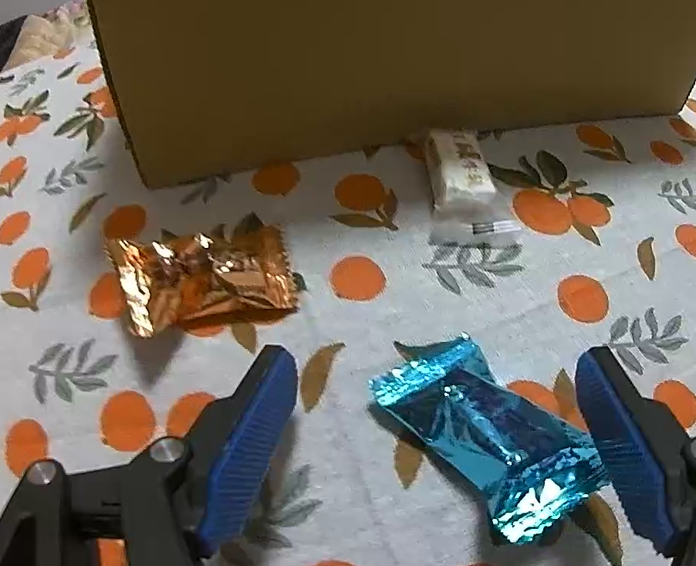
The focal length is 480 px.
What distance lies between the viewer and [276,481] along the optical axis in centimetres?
12.4

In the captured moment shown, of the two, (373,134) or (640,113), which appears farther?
(640,113)

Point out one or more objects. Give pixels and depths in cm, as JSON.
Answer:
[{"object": "white wrapped bar", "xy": [462, 176], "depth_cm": 17.2}, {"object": "copper foil packet", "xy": [204, 276], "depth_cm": 14.8}, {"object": "orange-print cloth", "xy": [366, 272], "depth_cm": 16.6}, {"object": "blue foil packet", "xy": [489, 435], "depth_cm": 11.0}, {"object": "open cardboard box", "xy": [404, 10], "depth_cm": 14.9}]

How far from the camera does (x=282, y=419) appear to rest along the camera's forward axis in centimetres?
11.2

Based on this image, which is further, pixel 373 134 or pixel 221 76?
pixel 373 134

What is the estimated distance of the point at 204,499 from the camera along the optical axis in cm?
7.3

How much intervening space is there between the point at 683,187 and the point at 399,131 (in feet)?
0.479

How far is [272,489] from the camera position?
122 millimetres

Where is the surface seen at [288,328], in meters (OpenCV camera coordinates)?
(-0.020, 0.015, 0.153)

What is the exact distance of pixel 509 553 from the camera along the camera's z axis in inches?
4.26

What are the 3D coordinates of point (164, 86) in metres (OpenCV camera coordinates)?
(-0.070, -0.068, 0.154)

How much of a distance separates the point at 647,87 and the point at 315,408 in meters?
0.232

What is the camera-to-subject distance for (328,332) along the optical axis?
0.152 meters

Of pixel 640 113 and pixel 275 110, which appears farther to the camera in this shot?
pixel 640 113

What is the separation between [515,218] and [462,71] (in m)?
0.065

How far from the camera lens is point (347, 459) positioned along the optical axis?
0.128m

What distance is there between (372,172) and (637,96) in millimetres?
157

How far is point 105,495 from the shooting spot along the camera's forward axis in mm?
74
